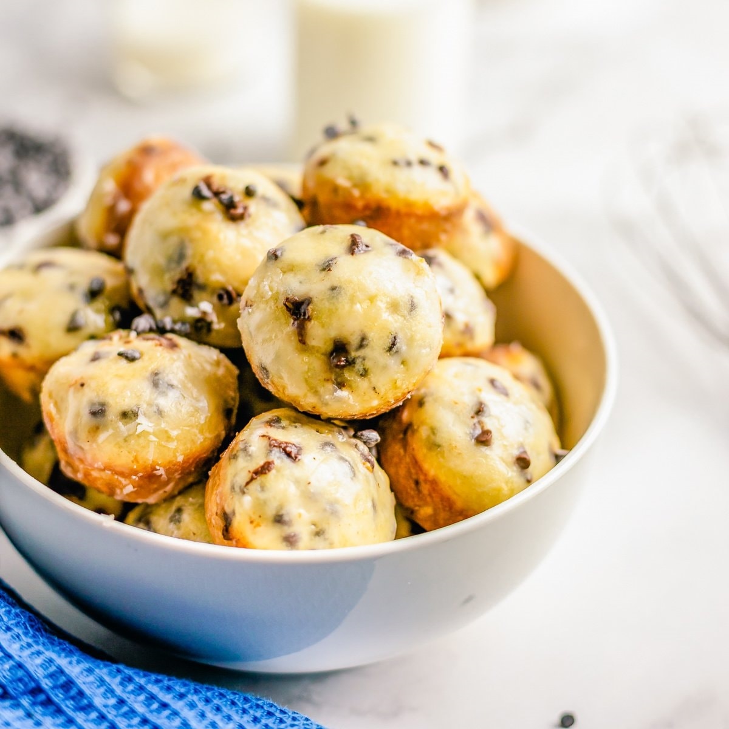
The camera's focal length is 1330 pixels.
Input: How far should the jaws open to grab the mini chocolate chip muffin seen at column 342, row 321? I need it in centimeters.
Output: 4.4 centimetres
